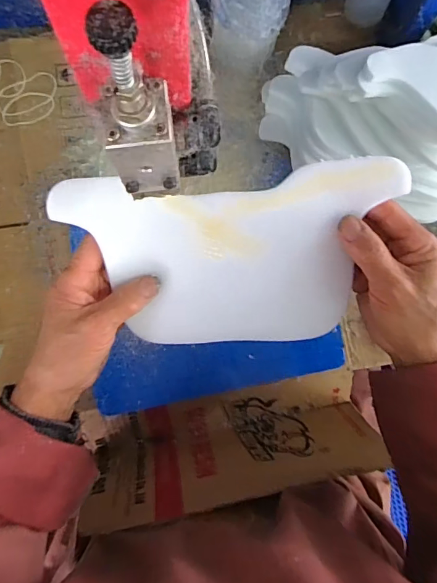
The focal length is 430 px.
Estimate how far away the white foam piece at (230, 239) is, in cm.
33.9
